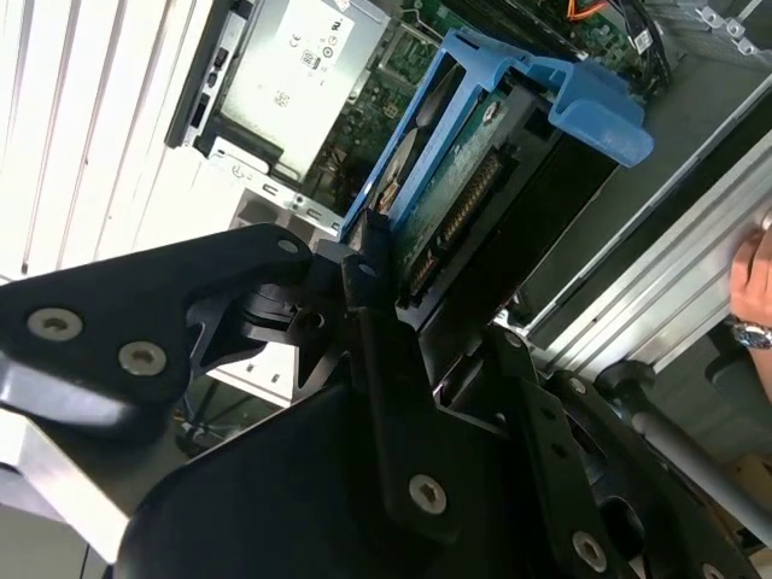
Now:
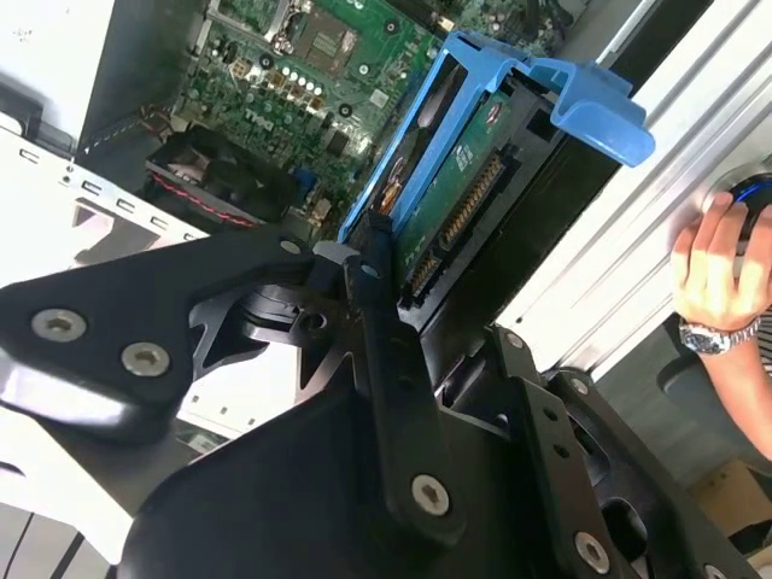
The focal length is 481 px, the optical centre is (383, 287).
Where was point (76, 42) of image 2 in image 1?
[322, 104]
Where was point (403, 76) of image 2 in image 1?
hidden
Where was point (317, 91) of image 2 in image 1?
hidden
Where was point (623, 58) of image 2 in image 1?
[741, 125]
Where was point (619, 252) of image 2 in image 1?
[686, 261]
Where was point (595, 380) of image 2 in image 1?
[655, 371]
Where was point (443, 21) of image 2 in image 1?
hidden
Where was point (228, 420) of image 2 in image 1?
hidden
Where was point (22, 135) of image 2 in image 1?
[267, 172]
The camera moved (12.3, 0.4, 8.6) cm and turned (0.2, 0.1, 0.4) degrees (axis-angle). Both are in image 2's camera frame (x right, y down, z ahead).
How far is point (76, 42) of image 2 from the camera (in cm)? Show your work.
In image 1: (322, 104)
Lens distortion: small
With the camera's turn undone = (322, 104) rotated by (-0.2, -0.1, -0.4) degrees = (320, 106)
Disparity in x = 320 - 76 = 244 px
Pixels from centre = 320 - 383 = -63 px
Depth = (focal length * move right - pixels from centre * move ahead) / disparity = (481 * 12.3 - (-63) * 8.6) / 244 = (5916.3 - (-541.8)) / 244 = 6458.1 / 244 = 26.5 cm
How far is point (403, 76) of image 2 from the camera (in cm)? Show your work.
In image 1: hidden, so can't triangulate
Depth by eye: about 38.4 cm
